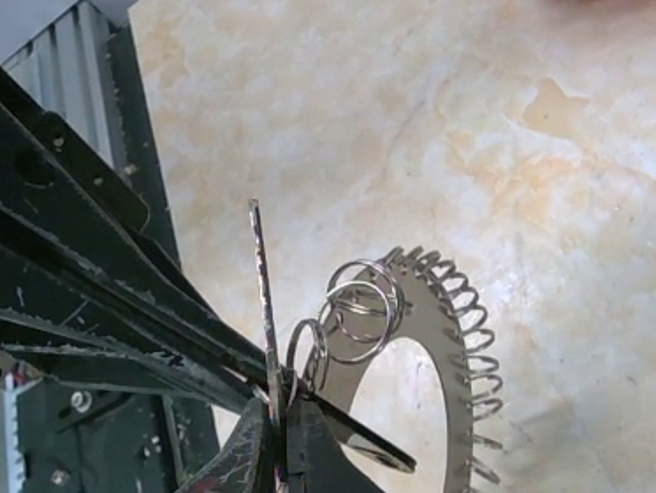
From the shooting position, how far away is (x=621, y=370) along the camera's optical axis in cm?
30.1

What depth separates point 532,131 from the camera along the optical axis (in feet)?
1.227

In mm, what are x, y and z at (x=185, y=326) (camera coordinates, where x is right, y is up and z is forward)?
(-33, -18, 157)

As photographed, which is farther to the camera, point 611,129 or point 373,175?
point 373,175

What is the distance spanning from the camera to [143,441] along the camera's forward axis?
41.1 cm

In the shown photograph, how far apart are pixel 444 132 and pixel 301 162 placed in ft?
0.308

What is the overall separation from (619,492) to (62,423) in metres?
0.337

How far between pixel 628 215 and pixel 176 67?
0.362m

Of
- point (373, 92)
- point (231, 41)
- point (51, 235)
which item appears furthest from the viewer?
point (231, 41)

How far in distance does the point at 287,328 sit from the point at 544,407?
0.151 m

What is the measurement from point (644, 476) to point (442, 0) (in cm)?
30.1

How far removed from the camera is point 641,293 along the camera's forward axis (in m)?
0.312

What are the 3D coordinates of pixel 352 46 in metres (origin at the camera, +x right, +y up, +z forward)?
(0.016, 0.129, 0.465)

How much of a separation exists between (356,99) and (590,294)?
19.7 cm

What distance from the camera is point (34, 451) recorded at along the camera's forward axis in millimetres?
444

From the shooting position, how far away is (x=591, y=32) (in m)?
0.381

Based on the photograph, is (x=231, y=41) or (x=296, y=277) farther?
(x=231, y=41)

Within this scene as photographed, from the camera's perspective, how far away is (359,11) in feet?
1.559

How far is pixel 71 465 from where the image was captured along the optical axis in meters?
0.425

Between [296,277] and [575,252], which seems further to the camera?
[296,277]

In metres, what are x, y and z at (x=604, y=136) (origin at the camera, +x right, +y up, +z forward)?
(0.137, 0.054, 0.353)

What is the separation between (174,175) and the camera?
50.0cm

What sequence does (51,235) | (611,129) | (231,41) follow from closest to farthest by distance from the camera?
(51,235), (611,129), (231,41)
